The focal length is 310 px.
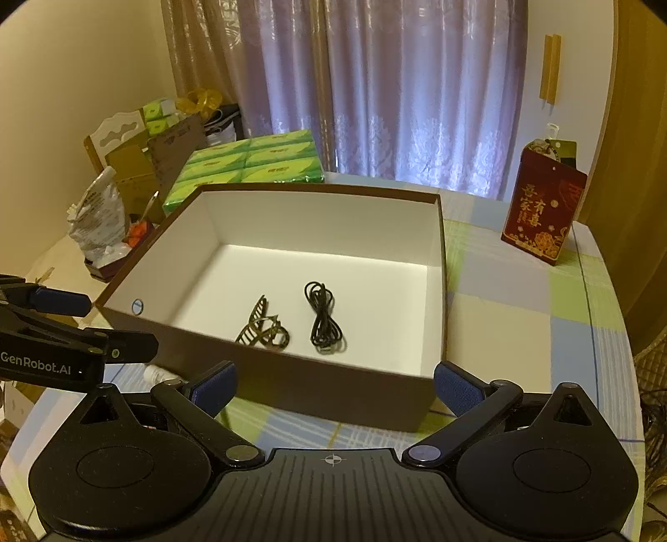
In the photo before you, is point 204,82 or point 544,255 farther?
point 204,82

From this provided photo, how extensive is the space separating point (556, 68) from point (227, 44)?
147.0 centimetres

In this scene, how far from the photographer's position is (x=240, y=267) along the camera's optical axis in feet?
1.493

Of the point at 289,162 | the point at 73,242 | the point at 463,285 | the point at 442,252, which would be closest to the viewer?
the point at 442,252

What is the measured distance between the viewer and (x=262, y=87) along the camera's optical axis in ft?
4.311

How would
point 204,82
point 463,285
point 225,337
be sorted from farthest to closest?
point 204,82 > point 463,285 > point 225,337

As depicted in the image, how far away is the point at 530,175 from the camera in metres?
0.358

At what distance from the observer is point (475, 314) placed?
1.206 ft

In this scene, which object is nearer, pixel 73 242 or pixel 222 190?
pixel 222 190

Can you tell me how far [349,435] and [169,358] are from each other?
7.77 inches

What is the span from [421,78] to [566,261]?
43.16 inches

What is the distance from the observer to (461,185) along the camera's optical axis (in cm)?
137.4

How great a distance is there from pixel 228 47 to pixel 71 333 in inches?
66.93

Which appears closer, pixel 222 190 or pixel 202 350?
pixel 202 350

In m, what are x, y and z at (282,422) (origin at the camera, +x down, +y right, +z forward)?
(0.135, -0.050, 0.291)

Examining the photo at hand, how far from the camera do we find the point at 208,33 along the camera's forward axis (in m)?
1.156

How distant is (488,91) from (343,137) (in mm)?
728

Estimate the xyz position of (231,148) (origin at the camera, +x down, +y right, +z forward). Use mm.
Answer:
(-286, -209, 569)

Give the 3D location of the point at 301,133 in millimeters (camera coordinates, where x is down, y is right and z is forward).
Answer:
(-326, -66, 595)

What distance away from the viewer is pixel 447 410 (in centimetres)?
28.6

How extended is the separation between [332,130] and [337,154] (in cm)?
13.6

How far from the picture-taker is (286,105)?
133.0 centimetres

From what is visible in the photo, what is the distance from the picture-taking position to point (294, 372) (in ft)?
0.742
